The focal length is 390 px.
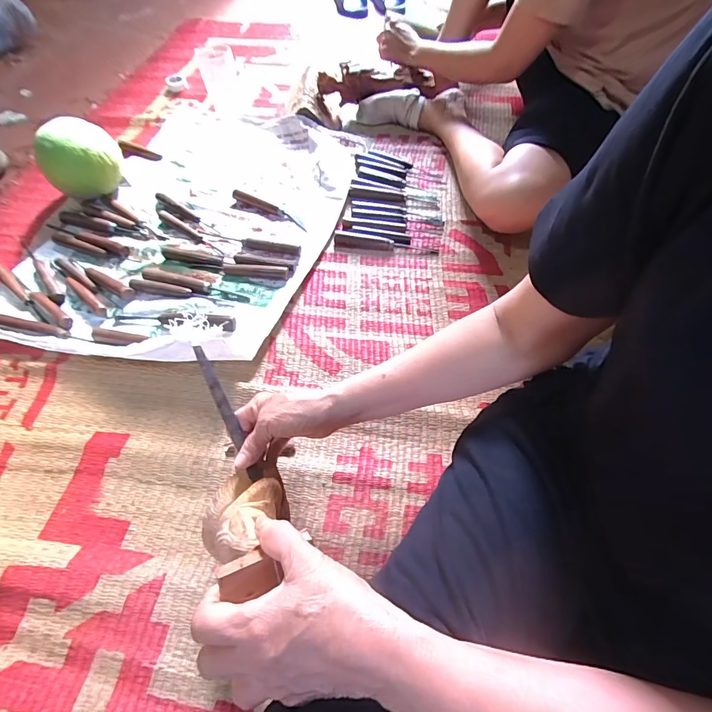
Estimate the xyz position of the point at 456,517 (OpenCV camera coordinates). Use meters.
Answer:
(0.082, 0.131, 0.314)

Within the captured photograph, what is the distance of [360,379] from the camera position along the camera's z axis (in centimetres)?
40.7

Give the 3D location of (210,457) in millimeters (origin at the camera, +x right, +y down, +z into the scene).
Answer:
(-185, 130, 493)

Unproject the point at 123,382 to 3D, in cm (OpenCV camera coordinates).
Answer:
(-32.8, 3.7, 54.4)

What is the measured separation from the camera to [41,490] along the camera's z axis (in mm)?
476

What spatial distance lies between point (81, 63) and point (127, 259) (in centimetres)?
67.2

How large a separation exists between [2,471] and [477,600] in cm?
57.1

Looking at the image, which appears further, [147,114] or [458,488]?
[147,114]

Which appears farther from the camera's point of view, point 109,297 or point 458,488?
point 109,297

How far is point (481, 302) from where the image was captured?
63.3 cm

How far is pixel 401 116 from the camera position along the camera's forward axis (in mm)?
858

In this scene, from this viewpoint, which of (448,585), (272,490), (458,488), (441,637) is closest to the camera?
(441,637)

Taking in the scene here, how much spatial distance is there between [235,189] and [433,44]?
531 mm

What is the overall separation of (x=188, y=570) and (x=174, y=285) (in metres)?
0.415

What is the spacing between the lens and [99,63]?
0.958 meters

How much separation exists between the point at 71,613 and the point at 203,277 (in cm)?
46.9

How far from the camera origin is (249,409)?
422mm

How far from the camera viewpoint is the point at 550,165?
613 mm

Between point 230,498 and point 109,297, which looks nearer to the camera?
point 230,498

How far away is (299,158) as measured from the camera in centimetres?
81.0

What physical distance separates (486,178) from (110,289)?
636 mm

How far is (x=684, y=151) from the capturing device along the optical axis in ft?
0.553

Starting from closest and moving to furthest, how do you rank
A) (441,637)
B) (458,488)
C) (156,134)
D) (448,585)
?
(441,637), (448,585), (458,488), (156,134)
